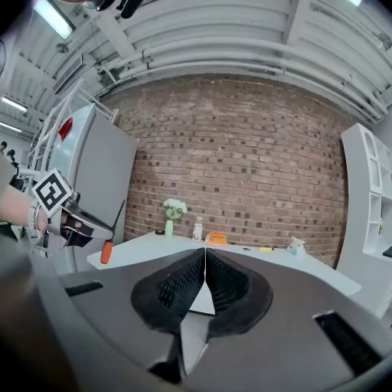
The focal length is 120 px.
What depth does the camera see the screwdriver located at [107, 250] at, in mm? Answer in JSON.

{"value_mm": 227}

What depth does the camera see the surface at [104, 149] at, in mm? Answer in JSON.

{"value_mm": 658}

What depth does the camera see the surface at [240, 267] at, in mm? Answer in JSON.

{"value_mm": 69}

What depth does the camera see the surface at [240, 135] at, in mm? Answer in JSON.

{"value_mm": 863}

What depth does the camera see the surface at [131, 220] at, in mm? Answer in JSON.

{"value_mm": 1035}

